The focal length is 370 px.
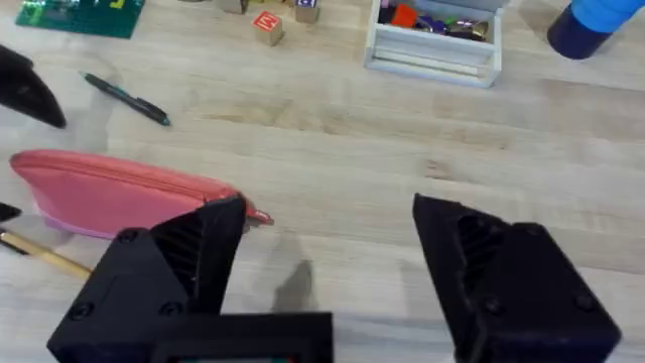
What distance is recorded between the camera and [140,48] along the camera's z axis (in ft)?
1.699

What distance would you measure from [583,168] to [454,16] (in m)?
0.277

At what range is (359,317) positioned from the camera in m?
0.404

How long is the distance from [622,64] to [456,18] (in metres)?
0.267

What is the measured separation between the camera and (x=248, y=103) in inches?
19.51

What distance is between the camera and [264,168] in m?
0.462

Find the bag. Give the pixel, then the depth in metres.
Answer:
(122, 192), 0.355 metres

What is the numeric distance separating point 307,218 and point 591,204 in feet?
1.183

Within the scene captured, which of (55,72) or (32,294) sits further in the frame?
(55,72)

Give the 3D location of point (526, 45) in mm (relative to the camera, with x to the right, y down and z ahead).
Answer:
(304, -199, 561)

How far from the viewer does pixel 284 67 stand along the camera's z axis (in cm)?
52.1

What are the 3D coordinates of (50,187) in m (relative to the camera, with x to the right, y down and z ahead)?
(-0.267, 0.011, 0.357)

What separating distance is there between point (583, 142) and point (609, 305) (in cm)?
21.1

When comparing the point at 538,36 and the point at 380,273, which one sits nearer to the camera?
the point at 380,273

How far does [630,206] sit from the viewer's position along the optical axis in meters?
0.472

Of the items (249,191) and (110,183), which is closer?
(110,183)

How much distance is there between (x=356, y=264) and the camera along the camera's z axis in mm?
425

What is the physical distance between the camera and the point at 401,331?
0.402 metres
